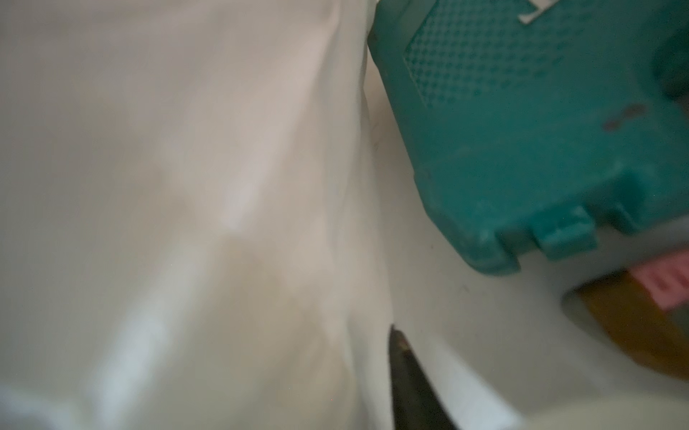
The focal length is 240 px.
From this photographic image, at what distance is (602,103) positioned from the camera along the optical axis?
6.8 centimetres

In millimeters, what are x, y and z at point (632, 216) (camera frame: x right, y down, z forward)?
(81, 2, 69)

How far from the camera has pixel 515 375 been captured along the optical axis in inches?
4.13

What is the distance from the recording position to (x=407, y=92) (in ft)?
0.387

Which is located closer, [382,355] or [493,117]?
[493,117]

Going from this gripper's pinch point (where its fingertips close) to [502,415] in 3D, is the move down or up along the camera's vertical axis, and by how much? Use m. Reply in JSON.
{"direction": "down", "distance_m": 0.032}

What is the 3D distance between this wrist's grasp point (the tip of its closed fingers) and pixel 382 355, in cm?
4.2

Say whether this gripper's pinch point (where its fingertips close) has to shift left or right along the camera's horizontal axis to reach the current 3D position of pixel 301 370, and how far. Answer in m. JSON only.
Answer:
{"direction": "left", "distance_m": 0.023}

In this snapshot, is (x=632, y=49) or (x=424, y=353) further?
(x=424, y=353)

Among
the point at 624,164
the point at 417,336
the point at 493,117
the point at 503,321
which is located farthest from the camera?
the point at 417,336

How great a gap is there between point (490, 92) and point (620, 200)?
0.166ft

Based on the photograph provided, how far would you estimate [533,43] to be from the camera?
0.276 ft

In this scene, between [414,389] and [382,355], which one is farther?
[382,355]

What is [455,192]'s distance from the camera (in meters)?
0.089

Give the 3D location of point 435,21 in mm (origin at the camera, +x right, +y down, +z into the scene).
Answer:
(41, -86, 117)

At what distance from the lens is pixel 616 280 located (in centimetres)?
8.9

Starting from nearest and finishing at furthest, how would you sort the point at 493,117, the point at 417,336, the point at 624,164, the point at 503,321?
the point at 624,164 < the point at 493,117 < the point at 503,321 < the point at 417,336

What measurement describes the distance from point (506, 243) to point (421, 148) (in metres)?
0.048

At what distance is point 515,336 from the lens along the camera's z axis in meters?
0.109

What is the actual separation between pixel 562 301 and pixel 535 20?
10.3cm

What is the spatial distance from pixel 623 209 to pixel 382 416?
0.133 metres

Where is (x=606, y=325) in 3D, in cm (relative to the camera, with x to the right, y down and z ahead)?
(9.4, 3.9, 8.8)

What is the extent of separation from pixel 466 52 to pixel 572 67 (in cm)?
4.0

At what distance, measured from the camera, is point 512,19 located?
9.1 cm

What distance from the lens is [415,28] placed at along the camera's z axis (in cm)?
12.2

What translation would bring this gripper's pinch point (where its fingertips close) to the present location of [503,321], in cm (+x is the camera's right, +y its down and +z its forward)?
(7.2, -0.2, 1.8)
